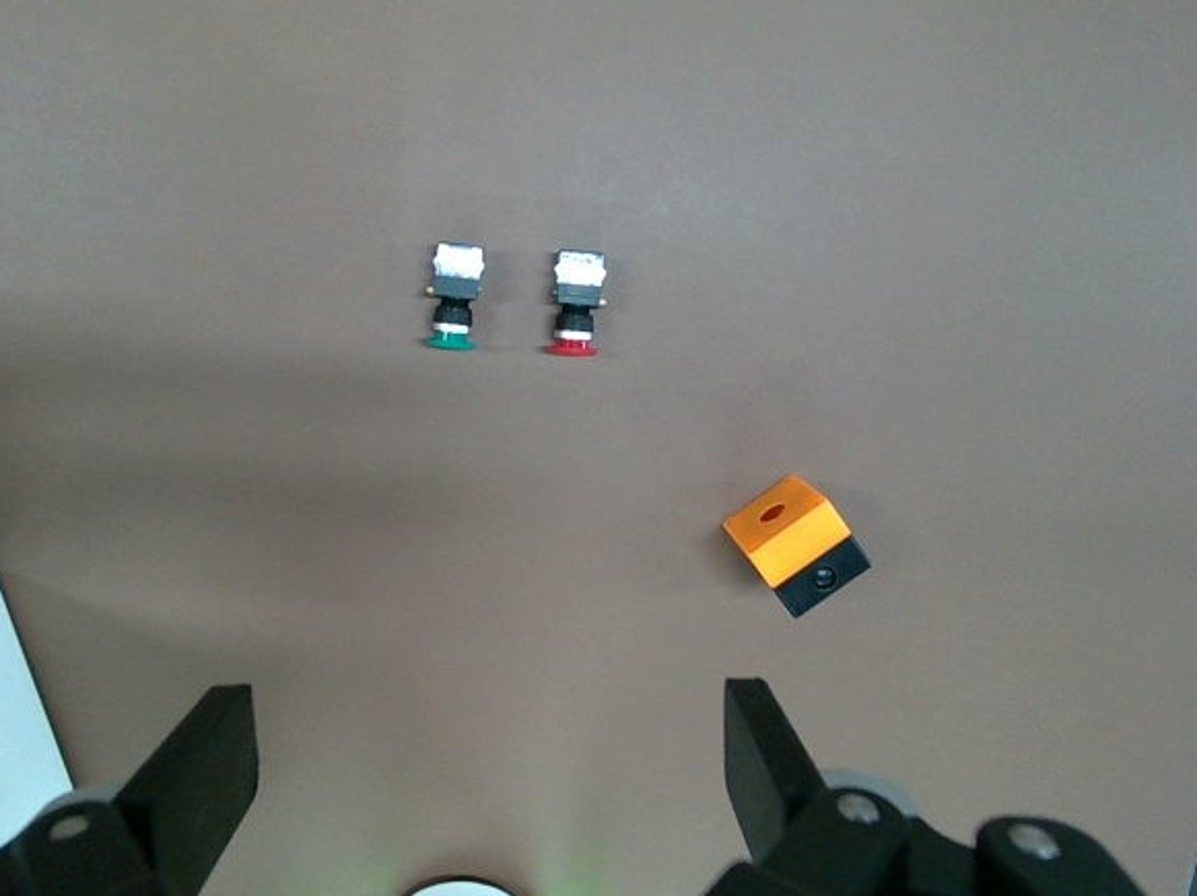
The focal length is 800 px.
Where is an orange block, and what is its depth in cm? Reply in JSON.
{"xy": [792, 524], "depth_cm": 58.9}
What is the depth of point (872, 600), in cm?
68.1
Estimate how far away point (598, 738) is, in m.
0.694
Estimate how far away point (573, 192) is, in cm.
60.5
